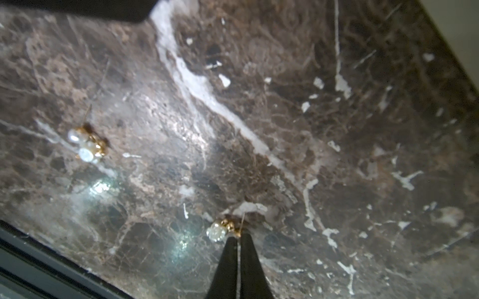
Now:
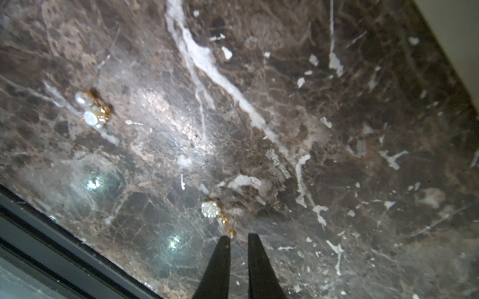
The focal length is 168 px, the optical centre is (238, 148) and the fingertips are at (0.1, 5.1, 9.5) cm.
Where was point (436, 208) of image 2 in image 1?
[454, 227]
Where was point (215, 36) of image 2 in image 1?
[211, 64]
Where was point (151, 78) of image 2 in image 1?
[146, 110]
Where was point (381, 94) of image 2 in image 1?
[393, 114]
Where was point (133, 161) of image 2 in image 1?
[133, 192]
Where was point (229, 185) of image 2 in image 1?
[234, 212]
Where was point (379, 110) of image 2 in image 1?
[391, 131]
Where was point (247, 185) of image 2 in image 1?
[252, 211]
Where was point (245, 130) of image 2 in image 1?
[247, 157]
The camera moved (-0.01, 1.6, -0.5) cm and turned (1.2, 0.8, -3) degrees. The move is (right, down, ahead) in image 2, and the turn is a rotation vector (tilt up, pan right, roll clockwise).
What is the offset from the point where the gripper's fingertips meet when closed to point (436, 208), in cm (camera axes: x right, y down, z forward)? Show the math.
Match in image 1: (454, 227)
Lens distortion: small
Corrected for the turn = (454, 227) rotated by (-1.2, -0.8, 3) degrees = (446, 241)
Shift in y = 241 − 208 = 33 px
Pixels from centre = 241 − 148 = 93 px
Depth = (focal length × move down − pixels from centre × move ahead) ÷ shift = (168 × 1.6 − 93 × (-0.5)) ÷ 33 = (268.8 − (-46.5)) ÷ 33 = 315.3 ÷ 33 = 9.6 cm
Right of the camera ≈ 11.4 cm
Down from the camera ≈ 3.2 cm
From the fingertips = (right, down, depth) − fingertips = (11.4, 3.2, 9.6) − (0.1, 5.1, 9.5) = (11.3, -1.9, 0.1) cm
Between the fingers? no
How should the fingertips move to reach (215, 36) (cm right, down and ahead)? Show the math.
Match in image 1: (211, 64)
Lens distortion: small, but non-square pixels can throw off triangulation
Depth by eye ≈ 8.0 cm
Right of the camera ≈ -1.1 cm
Down from the camera ≈ -5.0 cm
From the fingertips = (right, down, depth) − fingertips = (-1.1, -5.0, 8.0) − (0.1, 5.1, 9.5) = (-1.2, -10.1, -1.5) cm
Between the fingers? no
